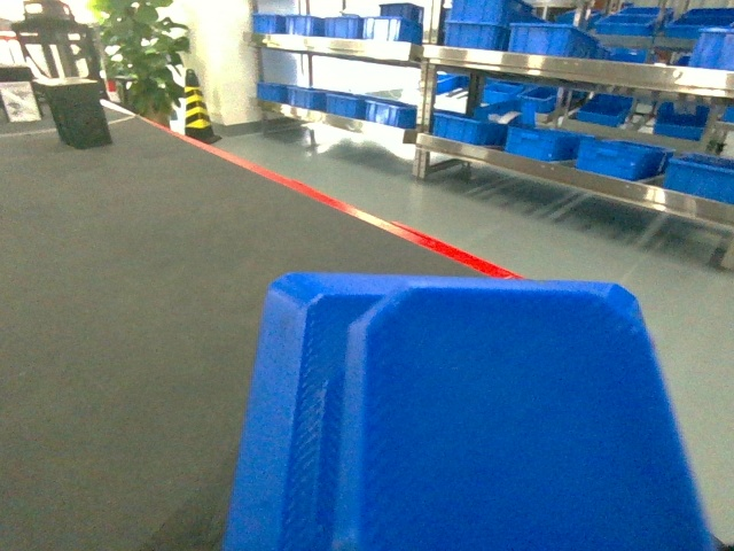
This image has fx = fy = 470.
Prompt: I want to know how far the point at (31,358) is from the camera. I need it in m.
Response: 0.419 meters

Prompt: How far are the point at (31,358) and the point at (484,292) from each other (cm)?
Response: 48.5 centimeters

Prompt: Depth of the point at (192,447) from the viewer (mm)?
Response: 342 millimeters

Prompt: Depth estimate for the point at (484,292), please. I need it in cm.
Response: 6.9 centimeters

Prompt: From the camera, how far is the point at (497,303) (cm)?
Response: 7.0 centimeters

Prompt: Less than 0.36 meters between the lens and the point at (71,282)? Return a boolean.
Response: false

